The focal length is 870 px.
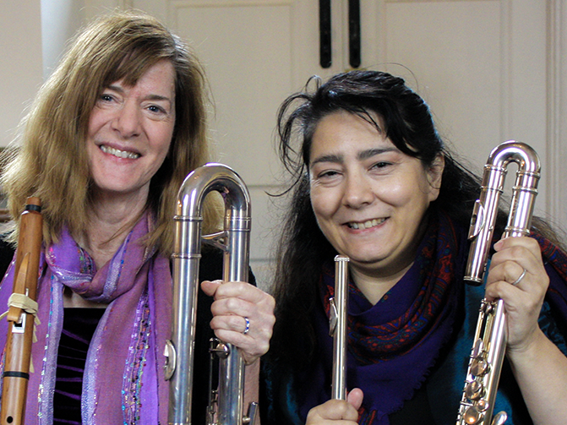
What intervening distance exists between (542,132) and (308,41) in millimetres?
1253

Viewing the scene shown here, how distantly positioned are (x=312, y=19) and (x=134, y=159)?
301 cm

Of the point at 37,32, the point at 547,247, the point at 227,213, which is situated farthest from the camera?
the point at 37,32

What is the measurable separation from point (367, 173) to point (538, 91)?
3.20m

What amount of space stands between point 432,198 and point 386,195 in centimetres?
16

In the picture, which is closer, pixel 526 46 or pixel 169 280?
pixel 169 280

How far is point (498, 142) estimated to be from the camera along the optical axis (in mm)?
4358

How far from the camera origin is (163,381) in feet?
4.75

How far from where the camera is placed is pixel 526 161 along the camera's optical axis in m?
1.13

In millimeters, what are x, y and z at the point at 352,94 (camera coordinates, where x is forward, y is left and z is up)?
(1447, -116, 197)

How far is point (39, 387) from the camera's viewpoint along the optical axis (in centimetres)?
140

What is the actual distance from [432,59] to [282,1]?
31.5 inches

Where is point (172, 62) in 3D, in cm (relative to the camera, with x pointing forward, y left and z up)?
(150, 19, 26)

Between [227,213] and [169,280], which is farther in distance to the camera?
[169,280]

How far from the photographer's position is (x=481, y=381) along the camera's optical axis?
3.74 feet

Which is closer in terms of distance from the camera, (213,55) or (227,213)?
(227,213)

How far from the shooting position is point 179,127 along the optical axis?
5.15 feet

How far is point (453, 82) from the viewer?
4364 mm

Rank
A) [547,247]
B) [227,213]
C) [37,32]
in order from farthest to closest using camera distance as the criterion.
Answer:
1. [37,32]
2. [547,247]
3. [227,213]

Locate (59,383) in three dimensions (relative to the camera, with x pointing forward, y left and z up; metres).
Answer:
(1.45, 0.37, -0.29)

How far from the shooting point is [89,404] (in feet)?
4.59

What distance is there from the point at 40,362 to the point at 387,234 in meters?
0.60

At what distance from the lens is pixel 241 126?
4.41 metres
